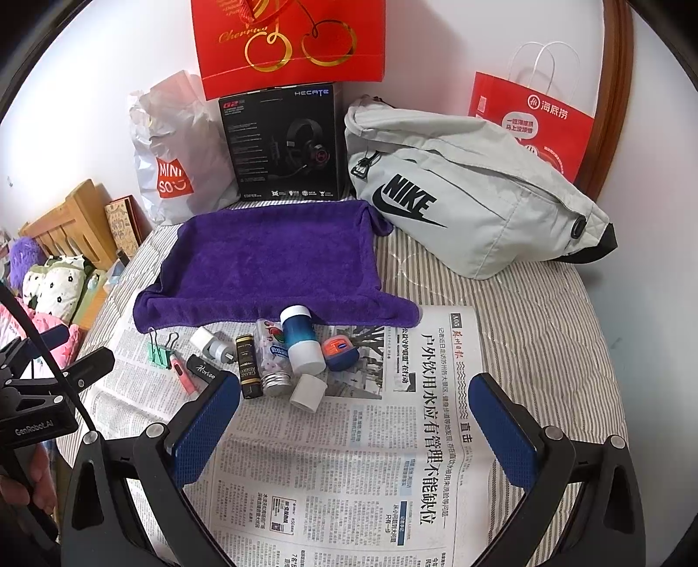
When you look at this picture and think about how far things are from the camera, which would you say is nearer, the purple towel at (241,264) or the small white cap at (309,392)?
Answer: small white cap
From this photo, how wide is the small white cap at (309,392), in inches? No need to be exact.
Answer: 1
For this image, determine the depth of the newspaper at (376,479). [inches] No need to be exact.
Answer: 8
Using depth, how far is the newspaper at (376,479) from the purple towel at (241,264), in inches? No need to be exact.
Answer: 13
